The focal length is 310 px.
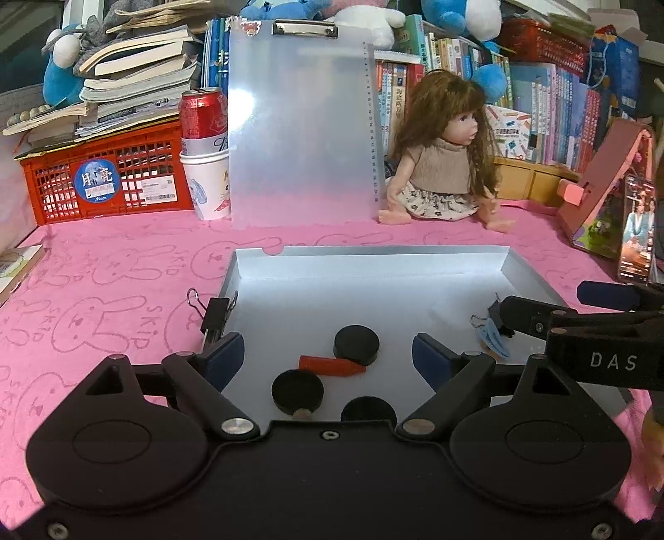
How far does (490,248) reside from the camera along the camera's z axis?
1.019 feet

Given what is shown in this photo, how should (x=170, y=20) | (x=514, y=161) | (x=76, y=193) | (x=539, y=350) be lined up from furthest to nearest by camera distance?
1. (x=514, y=161)
2. (x=76, y=193)
3. (x=170, y=20)
4. (x=539, y=350)

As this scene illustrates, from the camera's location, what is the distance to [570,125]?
0.500 metres

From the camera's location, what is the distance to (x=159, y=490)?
36mm

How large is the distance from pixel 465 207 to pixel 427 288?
236 mm

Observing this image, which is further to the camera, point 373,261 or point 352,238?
point 352,238

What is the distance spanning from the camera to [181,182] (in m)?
0.431

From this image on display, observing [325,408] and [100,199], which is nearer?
[325,408]

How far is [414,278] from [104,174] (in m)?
0.498

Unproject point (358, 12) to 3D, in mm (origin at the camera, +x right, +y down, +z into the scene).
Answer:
(50, -442, 416)

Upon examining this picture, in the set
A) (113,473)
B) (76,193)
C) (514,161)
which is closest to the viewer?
(113,473)

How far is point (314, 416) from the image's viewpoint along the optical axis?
0.178 meters

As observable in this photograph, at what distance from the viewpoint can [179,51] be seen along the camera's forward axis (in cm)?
32.0

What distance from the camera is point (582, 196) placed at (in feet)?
1.281

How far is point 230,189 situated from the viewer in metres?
0.391

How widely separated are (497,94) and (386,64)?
0.211m

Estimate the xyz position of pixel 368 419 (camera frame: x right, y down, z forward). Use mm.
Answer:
(23, 93, 167)

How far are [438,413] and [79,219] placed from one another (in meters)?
0.607

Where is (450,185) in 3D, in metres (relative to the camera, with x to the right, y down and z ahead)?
(0.181, -0.115, 0.435)

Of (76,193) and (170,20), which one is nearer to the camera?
(170,20)

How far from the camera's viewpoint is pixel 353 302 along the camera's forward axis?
271 mm

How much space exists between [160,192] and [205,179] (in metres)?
0.117

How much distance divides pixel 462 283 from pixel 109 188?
54.2cm
